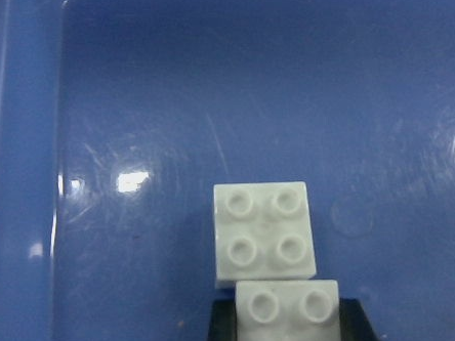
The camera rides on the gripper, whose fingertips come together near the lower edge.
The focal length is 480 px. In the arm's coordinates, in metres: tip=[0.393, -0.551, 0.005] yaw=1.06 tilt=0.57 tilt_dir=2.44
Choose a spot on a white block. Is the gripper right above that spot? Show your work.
White block: pixel (288, 322)
Going straight down, the gripper lands at: (286, 329)
Error right in the picture ~ -0.003 m
Error up in the picture ~ 0.001 m
Picture right, in the arm's axes = (cos(yaw), sin(yaw)) = (cos(1.06), sin(1.06)) = (0.489, 0.872)
Picture up, in the arm's axes = (-sin(yaw), cos(yaw)) = (-0.872, 0.489)
Move = error right * picture right + error up * picture up = -0.003 * (0.489, 0.872) + 0.001 * (-0.872, 0.489) = (-0.002, -0.002) m
New position = tip + move = (0.393, -0.551) + (-0.002, -0.002) = (0.391, -0.553) m
Length of the move = sqrt((-0.002)**2 + (-0.002)**2) = 0.003 m
Lined up (within 0.02 m)? 0.003 < 0.02, so yes
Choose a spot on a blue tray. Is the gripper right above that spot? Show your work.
Blue tray: pixel (379, 59)
Going straight down, the gripper lands at: (286, 329)
Error right in the picture ~ 0.047 m
Error up in the picture ~ 0.114 m
Picture right, in the arm's axes = (cos(yaw), sin(yaw)) = (cos(1.06), sin(1.06)) = (0.489, 0.872)
Picture up, in the arm's axes = (-sin(yaw), cos(yaw)) = (-0.872, 0.489)
Move = error right * picture right + error up * picture up = 0.047 * (0.489, 0.872) + 0.114 * (-0.872, 0.489) = (-0.076, 0.097) m
New position = tip + move = (0.393, -0.551) + (-0.076, 0.097) = (0.317, -0.454) m
Length of the move = sqrt((-0.076)**2 + 0.097**2) = 0.123 m
Lined up (within 0.02 m)? 0.123 >= 0.02, so no
